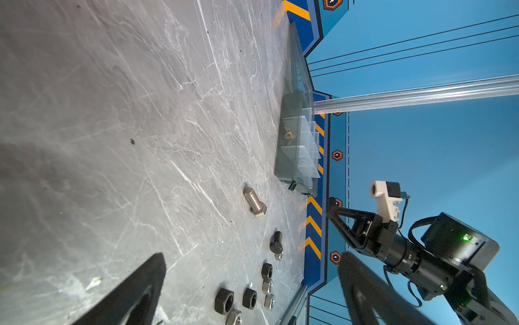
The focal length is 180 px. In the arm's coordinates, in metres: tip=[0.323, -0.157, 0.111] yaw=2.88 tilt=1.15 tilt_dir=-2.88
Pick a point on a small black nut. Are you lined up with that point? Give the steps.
Small black nut: at (224, 300)
Spot straight below the gripper: (135, 232)
Offset right in the picture: about 0.098 m
Offset up in the picture: about -0.107 m
Picture right, in the arm's axes = (cos(yaw), sin(yaw)) = (cos(2.88), sin(2.88)) = (-0.966, 0.259)
Picture up, in the arm's axes = (-sin(yaw), cos(yaw)) = (-0.259, -0.966)
Move = offset right * picture right + offset up * picture up = 0.098 * (-0.966, 0.259) + (-0.107) * (-0.259, -0.966) = (-0.067, 0.129) m
Target = tip + move = (0.323, -0.157) + (-0.067, 0.129) = (0.256, -0.028) m
Distance to move = sqrt((-0.067)^2 + 0.129^2) = 0.145 m
Lined up (within 0.02 m)? 0.145 >= 0.02, so no
